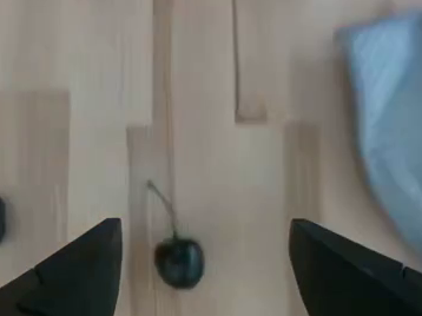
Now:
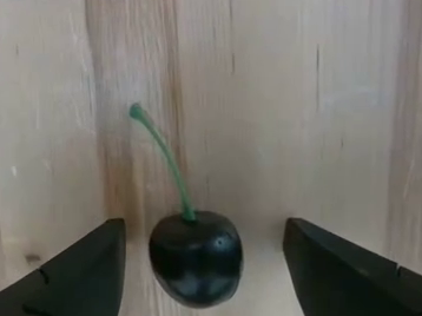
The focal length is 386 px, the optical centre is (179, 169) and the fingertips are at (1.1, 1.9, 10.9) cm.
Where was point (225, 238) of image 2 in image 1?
[196, 249]
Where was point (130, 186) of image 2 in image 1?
[144, 227]
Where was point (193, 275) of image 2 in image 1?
[178, 266]
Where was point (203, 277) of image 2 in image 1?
[183, 268]
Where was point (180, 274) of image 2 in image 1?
[171, 266]
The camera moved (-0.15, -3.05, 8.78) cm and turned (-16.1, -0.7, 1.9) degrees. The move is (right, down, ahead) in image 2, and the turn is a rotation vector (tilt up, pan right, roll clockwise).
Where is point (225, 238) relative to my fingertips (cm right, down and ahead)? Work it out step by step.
Match in image 1: (196, 249)
Lens distortion: small
Without the rotation = (196, 249) rotated by (16.1, 0.7, -1.9) degrees = (201, 139)
Shift in y = 139 - 238 = -99 px
Pixels from centre = 139 - 169 = -30 px
Depth = (focal length × move down - pixels from centre × move ahead) / shift = (386 × (-3.05) - (-30) × 8.78) / (-99) = (-1177.3 - (-263.4)) / (-99) = -913.9 / (-99) = 9.2 cm
Right of the camera = (x - centre x) × depth / focal length = (225 - 179) × 9.2 / 386 = 1.1 cm
Down from the camera = (y - centre y) × depth / focal length = (238 - 169) × 9.2 / 386 = 1.6 cm
From the fingertips = (right, down, depth) - fingertips = (1.1, 1.6, 9.2) - (1.1, 1.9, 10.9) = (0.0, -0.3, -1.7) cm
Is that point where the fingertips would close? yes
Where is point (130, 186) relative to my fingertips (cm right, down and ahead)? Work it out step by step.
Match in image 1: (144, 227)
Lens distortion: small
Without the rotation = (144, 227) rotated by (16.1, 0.7, -1.9) degrees = (149, 119)
Shift in y = 119 - 186 = -67 px
Pixels from centre = 119 - 169 = -50 px
Depth = (focal length × move down - pixels from centre × move ahead) / shift = (386 × (-3.05) - (-50) × 8.78) / (-67) = (-1177.3 - (-439)) / (-67) = -738.3 / (-67) = 11.0 cm
Right of the camera = (x - centre x) × depth / focal length = (130 - 179) × 11.0 / 386 = -1.4 cm
Down from the camera = (y - centre y) × depth / focal length = (186 - 169) × 11.0 / 386 = 0.5 cm
From the fingertips = (right, down, depth) - fingertips = (-1.4, 0.5, 11.0) - (1.1, 1.9, 10.9) = (-2.5, -1.4, 0.1) cm
Is that point where the fingertips would close? maybe
